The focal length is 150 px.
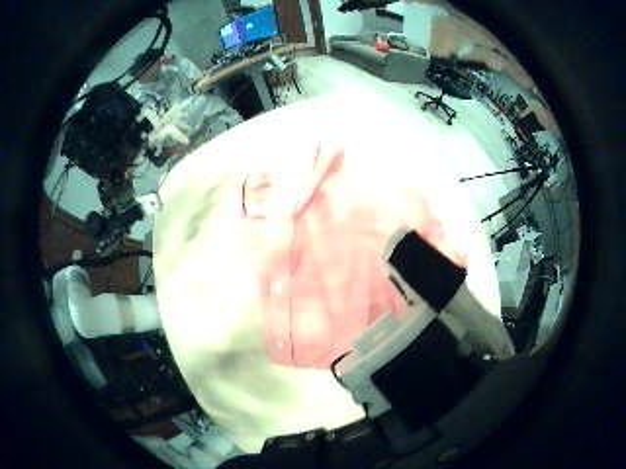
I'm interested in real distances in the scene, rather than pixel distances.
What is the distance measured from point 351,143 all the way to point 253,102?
6.145 ft

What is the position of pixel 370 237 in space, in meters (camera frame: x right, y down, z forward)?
(0.073, 0.008, 0.165)

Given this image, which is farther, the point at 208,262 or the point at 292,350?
the point at 208,262

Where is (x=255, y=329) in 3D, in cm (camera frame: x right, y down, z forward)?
(-8.5, 15.8, 20.1)

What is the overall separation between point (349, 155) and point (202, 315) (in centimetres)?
41.6

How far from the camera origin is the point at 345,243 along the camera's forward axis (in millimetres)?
167

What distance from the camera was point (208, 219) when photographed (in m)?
0.266

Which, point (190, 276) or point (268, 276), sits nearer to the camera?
point (268, 276)

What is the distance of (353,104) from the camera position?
0.999 ft

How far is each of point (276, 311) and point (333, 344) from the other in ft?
0.248

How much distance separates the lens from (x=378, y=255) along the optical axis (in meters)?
0.158

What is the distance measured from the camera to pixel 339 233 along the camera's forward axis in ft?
0.558

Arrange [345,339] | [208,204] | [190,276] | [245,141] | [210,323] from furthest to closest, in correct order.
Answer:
[245,141]
[208,204]
[190,276]
[210,323]
[345,339]

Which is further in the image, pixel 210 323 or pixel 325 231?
pixel 210 323

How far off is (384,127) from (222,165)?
1.276 feet

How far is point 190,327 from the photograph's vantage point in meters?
0.212

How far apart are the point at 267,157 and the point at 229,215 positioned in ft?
0.471

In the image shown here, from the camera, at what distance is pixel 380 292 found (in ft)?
0.478

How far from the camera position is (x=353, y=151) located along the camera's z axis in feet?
0.851

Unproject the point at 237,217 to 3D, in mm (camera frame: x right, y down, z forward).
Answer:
(-130, -24, 255)

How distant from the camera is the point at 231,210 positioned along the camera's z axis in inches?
10.32

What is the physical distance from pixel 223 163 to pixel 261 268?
0.268 metres

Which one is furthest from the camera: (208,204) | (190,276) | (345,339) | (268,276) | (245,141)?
(245,141)
